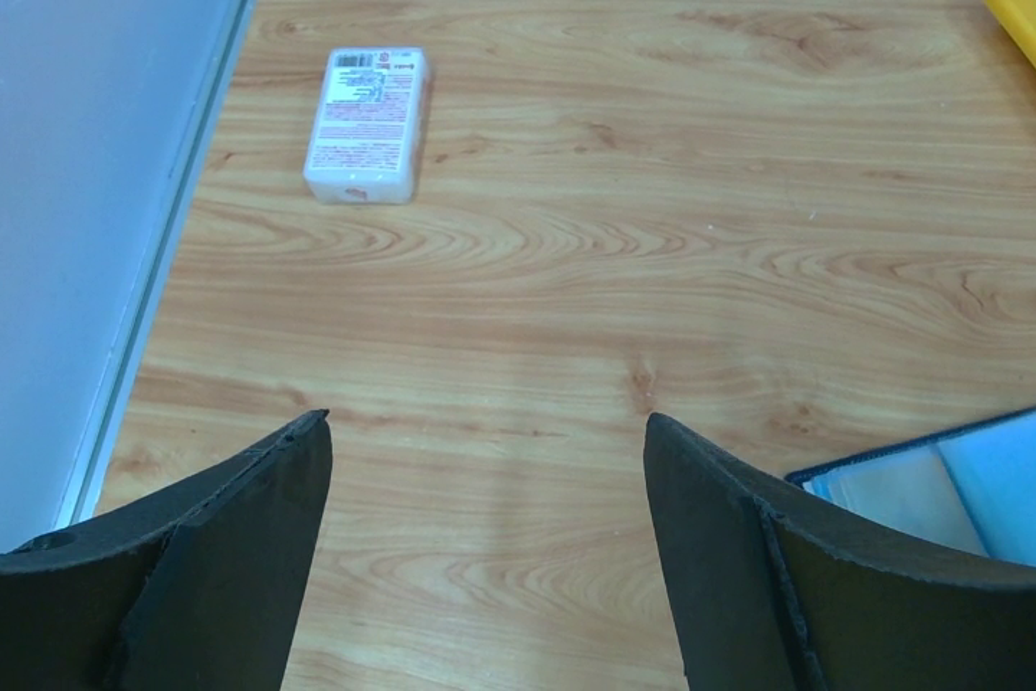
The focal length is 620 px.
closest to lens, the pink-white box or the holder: the holder
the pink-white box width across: 7 cm
